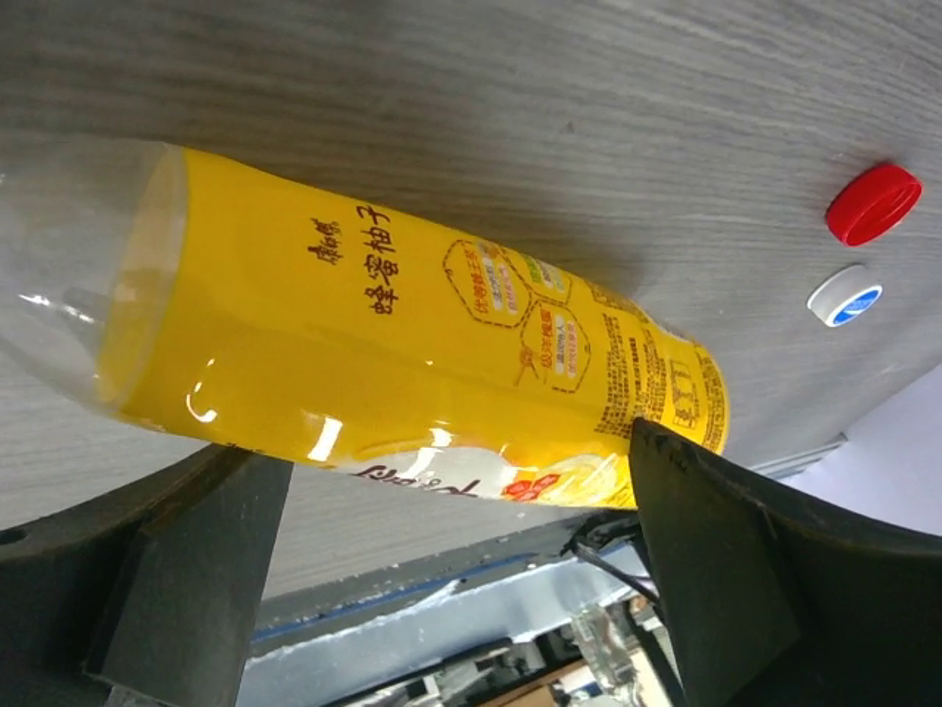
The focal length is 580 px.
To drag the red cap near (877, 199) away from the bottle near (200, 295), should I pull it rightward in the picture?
Yes
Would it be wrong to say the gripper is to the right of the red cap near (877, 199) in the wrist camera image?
Yes
